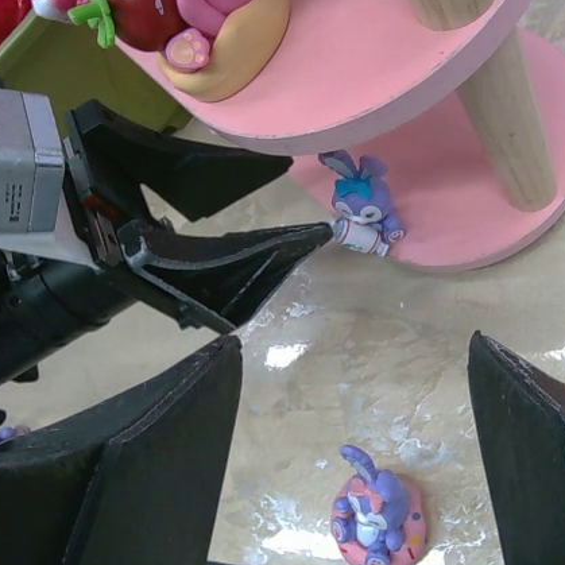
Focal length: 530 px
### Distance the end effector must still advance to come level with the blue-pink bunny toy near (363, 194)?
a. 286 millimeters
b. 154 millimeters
b

